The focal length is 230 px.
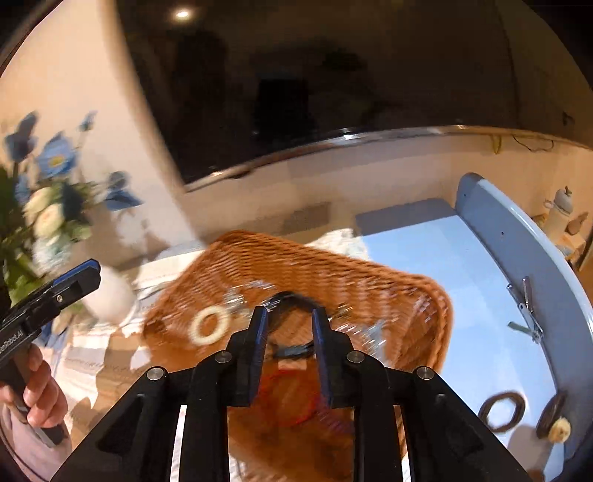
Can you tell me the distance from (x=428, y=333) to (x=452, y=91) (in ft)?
0.737

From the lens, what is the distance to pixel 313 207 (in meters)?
0.344

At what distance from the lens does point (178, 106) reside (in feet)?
0.494

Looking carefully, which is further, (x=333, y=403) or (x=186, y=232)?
(x=186, y=232)

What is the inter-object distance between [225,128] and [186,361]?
238 mm

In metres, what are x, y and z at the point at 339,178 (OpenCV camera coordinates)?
(0.070, -0.111, 0.319)

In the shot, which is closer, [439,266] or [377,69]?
[377,69]

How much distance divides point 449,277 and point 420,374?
0.227 m

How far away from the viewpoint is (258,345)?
8.8 centimetres

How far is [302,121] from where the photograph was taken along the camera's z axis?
0.168m

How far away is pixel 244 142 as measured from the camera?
0.179 m

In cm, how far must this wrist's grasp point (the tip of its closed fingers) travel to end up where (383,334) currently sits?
10.9

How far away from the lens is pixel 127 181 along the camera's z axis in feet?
0.726

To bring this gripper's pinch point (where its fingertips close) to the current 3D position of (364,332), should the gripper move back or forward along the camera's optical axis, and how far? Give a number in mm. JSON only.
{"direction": "forward", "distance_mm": 68}

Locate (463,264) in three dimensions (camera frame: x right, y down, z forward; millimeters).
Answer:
(224, 15, 237)

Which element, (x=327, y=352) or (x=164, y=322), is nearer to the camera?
(x=327, y=352)

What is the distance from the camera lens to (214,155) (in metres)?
0.186

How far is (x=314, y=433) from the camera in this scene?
0.146 metres

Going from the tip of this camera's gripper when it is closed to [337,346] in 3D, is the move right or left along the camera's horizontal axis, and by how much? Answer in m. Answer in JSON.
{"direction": "right", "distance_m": 0.018}

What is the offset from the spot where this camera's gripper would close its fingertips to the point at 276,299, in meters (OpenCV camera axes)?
(-0.016, 0.006, 0.079)

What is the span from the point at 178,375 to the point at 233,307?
192 mm

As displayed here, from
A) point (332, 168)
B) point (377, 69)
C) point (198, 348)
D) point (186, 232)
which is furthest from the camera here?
point (186, 232)

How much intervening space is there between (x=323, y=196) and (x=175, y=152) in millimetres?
224

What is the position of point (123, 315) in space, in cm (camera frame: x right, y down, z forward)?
(-30.0, 11.0, 31.5)

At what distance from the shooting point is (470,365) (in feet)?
0.502

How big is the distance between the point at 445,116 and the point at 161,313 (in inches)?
14.86

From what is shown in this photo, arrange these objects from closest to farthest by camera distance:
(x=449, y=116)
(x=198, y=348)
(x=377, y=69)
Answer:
(x=377, y=69)
(x=449, y=116)
(x=198, y=348)
